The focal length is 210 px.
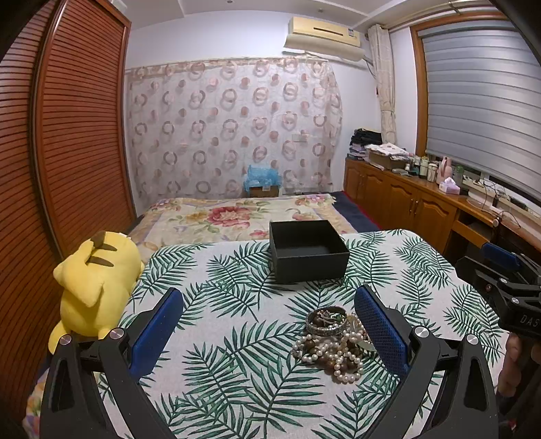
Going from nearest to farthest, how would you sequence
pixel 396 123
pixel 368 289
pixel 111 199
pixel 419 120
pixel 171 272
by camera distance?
pixel 368 289, pixel 171 272, pixel 111 199, pixel 419 120, pixel 396 123

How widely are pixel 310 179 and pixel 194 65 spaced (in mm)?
1767

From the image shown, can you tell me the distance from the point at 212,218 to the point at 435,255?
1158mm

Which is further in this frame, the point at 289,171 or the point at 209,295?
the point at 289,171

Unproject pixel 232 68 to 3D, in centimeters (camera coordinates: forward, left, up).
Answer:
(172.6, 37.7, 153.5)

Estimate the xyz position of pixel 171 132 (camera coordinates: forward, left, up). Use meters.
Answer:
(1.860, 0.997, 0.894)

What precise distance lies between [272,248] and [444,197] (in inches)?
52.74

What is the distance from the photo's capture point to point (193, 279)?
35.8 centimetres

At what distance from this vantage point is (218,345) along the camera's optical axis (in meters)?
0.237

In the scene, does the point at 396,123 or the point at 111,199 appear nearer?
the point at 111,199

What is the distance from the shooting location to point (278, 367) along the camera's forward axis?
0.210 m

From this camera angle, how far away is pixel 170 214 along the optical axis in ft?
4.059

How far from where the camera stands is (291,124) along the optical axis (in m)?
2.065

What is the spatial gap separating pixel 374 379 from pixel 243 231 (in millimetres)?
979

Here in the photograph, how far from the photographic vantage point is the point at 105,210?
86.7 centimetres

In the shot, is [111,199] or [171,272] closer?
[171,272]

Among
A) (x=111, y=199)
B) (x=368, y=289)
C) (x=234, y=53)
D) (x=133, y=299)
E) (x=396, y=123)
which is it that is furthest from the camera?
(x=396, y=123)

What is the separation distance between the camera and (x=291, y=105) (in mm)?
1983

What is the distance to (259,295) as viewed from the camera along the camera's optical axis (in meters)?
0.327

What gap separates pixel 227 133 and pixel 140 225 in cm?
132.9

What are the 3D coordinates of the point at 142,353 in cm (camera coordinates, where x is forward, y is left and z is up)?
(5.8, 4.9, -5.1)

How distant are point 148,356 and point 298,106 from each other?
2324 mm

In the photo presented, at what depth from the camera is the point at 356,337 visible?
0.221m
